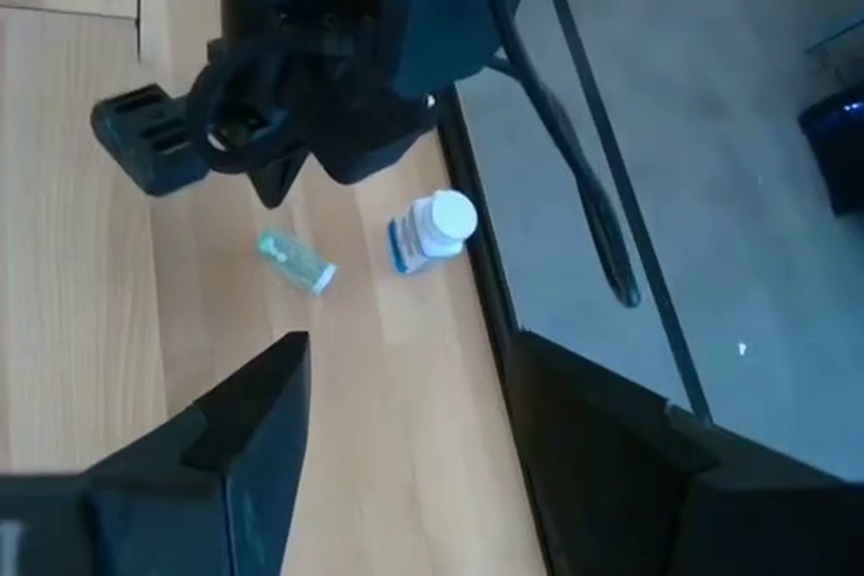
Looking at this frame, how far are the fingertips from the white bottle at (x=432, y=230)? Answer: 12.7 inches
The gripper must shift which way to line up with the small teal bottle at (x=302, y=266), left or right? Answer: Left
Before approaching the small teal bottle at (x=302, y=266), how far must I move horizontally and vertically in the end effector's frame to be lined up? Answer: 1.9 inches to the left, then 4.2 inches down
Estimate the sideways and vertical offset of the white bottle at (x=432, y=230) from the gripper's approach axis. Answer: 2.0 inches to the right, then 2.8 inches down
